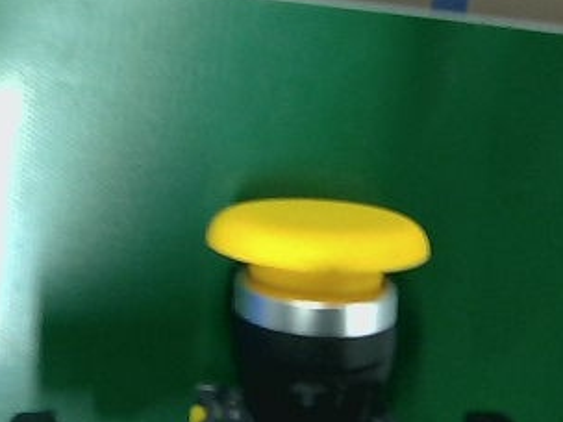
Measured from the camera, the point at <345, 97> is 7.2 inches away.
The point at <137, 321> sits 7.4 inches from the camera.
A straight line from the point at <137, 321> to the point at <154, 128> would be 1.7 inches long.
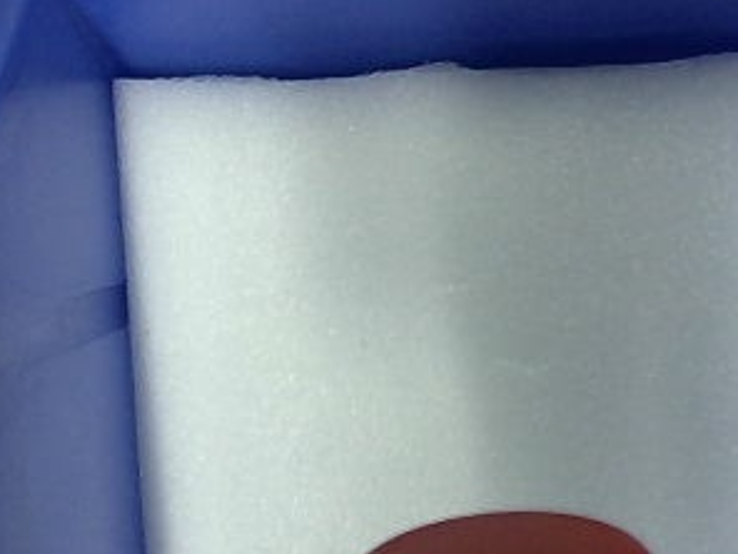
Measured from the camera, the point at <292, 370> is 12.1 inches away.
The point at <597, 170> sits 11.7 inches from the camera.
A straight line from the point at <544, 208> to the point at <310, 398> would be 3.1 inches long.
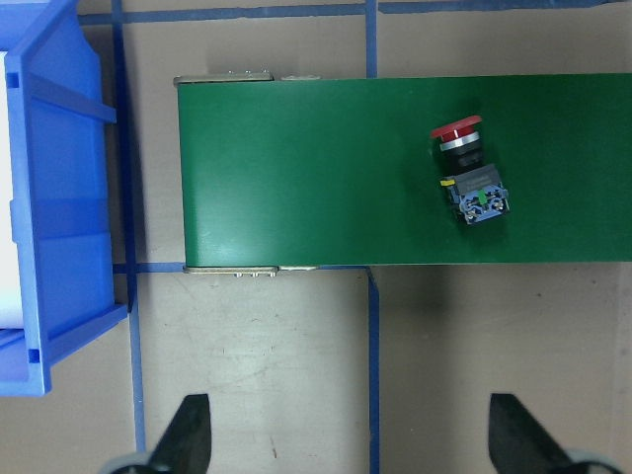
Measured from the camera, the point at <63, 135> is 14.8 inches away.
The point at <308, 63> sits 17.4 inches from the camera.
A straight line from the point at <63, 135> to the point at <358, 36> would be 10.8 inches long.
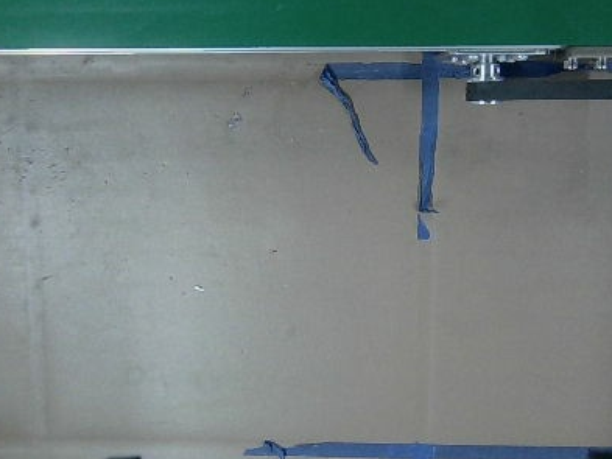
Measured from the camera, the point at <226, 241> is 17.6 inches away.
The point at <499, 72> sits 14.8 inches from the camera.
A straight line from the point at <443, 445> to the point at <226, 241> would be 7.5 inches long.
